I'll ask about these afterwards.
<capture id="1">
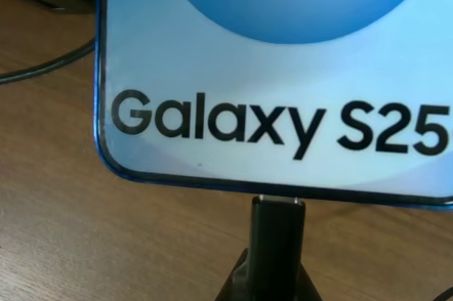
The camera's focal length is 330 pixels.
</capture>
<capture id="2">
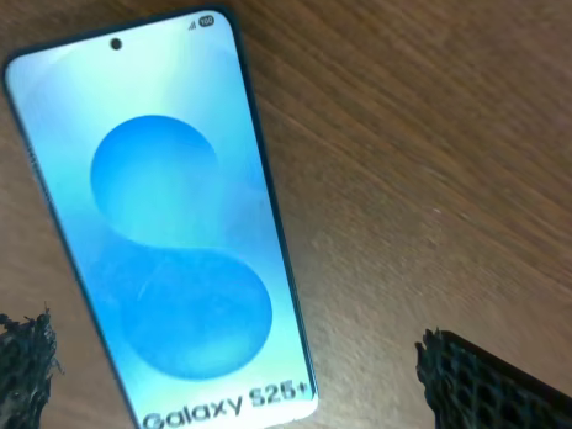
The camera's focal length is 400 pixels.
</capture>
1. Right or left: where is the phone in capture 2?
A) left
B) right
A) left
